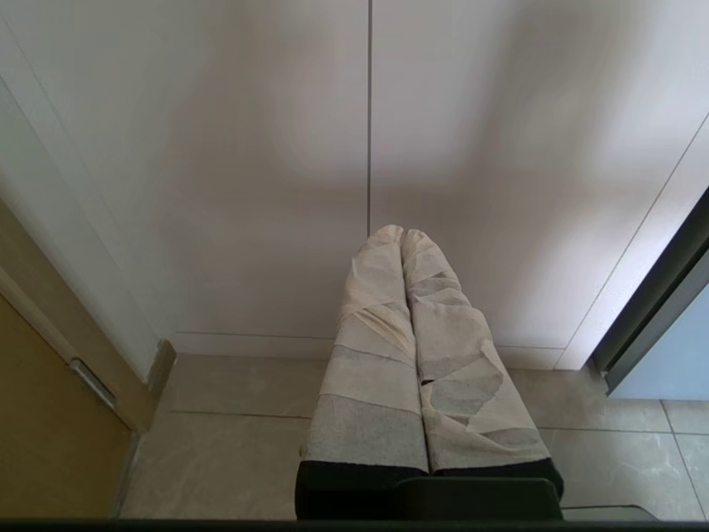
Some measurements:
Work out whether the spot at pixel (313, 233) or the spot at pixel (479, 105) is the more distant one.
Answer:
the spot at pixel (313, 233)
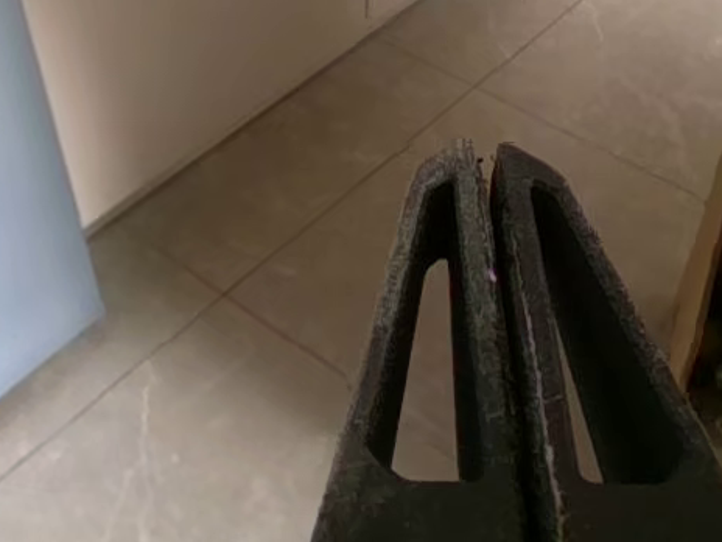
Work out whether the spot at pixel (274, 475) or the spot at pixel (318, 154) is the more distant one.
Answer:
the spot at pixel (318, 154)
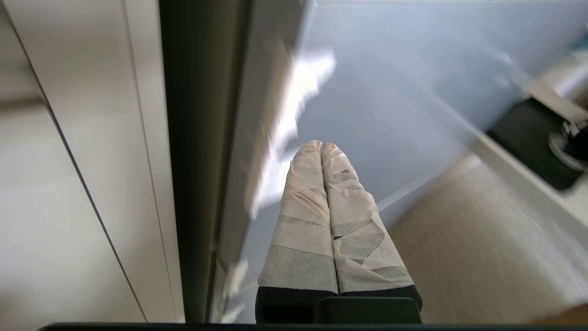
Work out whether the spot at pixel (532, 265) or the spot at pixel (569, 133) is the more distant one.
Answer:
the spot at pixel (532, 265)
